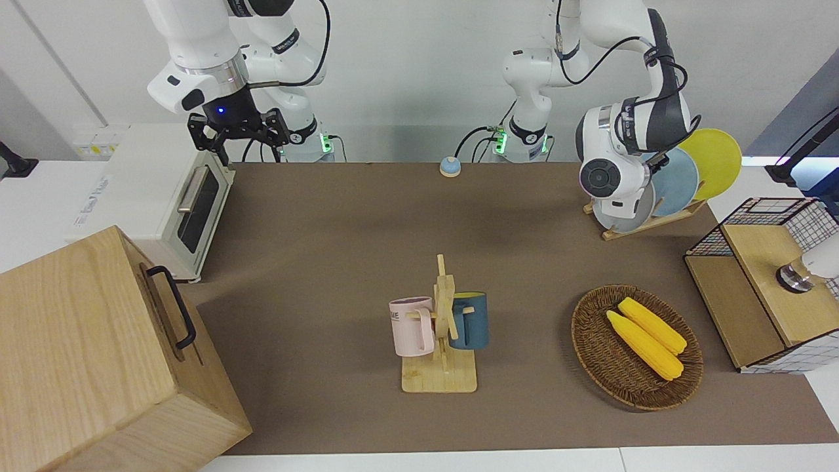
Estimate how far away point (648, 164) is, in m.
0.86
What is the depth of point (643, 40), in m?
0.71
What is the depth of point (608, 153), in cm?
71.7
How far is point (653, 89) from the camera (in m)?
0.70
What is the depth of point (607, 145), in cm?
72.5
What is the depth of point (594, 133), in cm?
74.0
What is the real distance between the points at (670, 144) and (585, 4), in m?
0.32
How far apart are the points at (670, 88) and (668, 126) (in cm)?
6.6
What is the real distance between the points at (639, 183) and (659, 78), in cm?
19.6
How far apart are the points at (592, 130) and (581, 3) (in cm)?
26.7
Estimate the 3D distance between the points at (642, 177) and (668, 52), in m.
0.22
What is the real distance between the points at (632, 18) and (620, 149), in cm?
23.3
